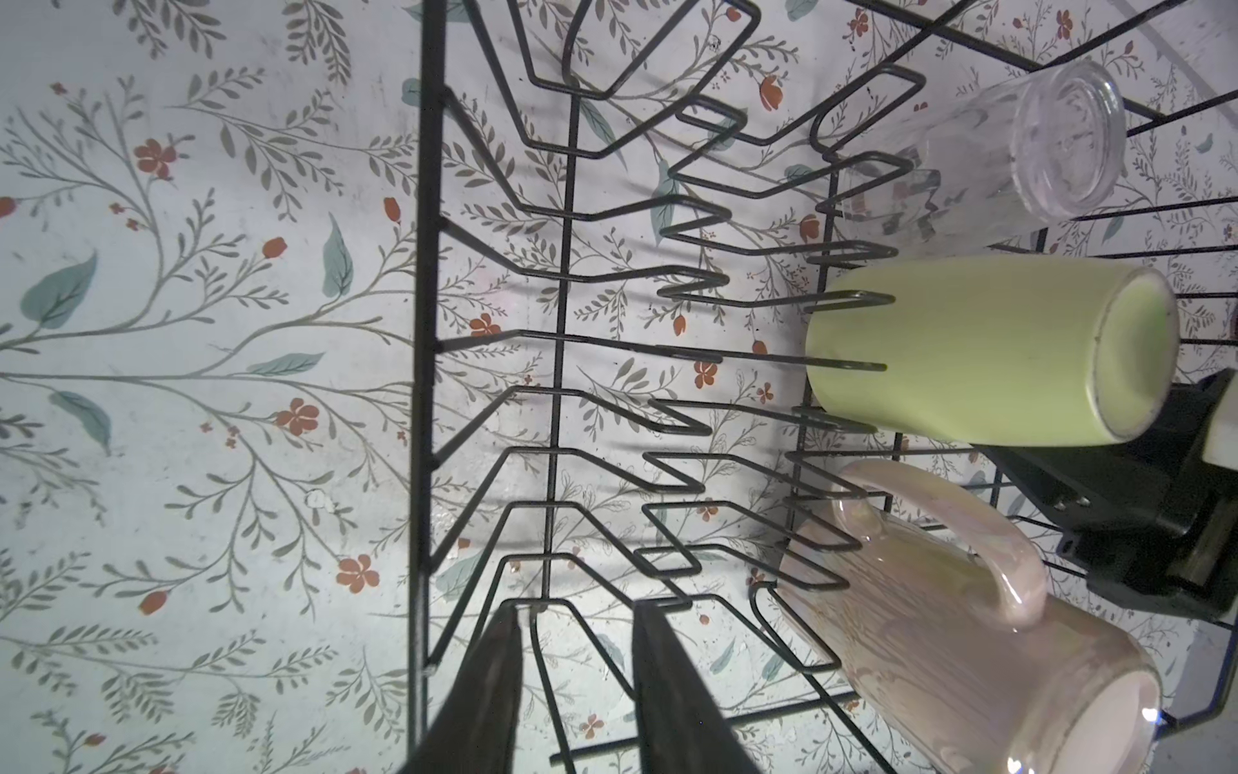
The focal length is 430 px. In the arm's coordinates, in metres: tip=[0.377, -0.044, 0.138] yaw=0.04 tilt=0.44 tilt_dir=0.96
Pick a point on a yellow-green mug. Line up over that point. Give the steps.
Yellow-green mug: pixel (1025, 347)
Going straight down, the gripper lands at: (505, 457)
Gap right in the image ≈ 0.176 m
Gap up in the image ≈ 0.055 m
Image right, in the arm's axes = (cos(yaw), sin(yaw)) = (cos(0.04), sin(0.04)) = (0.999, 0.040)
Image up, in the arm's axes = (-sin(yaw), cos(yaw)) = (-0.040, 0.999)
Move = gap right × image right + gap up × image up = 0.176 × (0.999, 0.040) + 0.055 × (-0.040, 0.999) = (0.174, 0.062) m
Goal = tip + move = (0.377, -0.044) + (0.174, 0.062) = (0.551, 0.018) m
Length of the move = √(0.174² + 0.062²) = 0.185 m
Already lined up (within 0.02 m)? 0.185 ≥ 0.02, so no
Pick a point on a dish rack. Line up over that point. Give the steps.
Dish rack: pixel (827, 253)
Going straight down, the gripper lands at: (505, 457)
Gap right in the image ≈ 0.197 m
Gap up in the image ≈ 0.104 m
Image right, in the arm's axes = (cos(yaw), sin(yaw)) = (cos(0.04), sin(0.04)) = (0.999, 0.040)
Image up, in the arm's axes = (-sin(yaw), cos(yaw)) = (-0.040, 0.999)
Move = gap right × image right + gap up × image up = 0.197 × (0.999, 0.040) + 0.104 × (-0.040, 0.999) = (0.193, 0.112) m
Goal = tip + move = (0.377, -0.044) + (0.193, 0.112) = (0.570, 0.068) m
Length of the move = √(0.193² + 0.112²) = 0.223 m
Already lined up (within 0.02 m)? 0.223 ≥ 0.02, so no
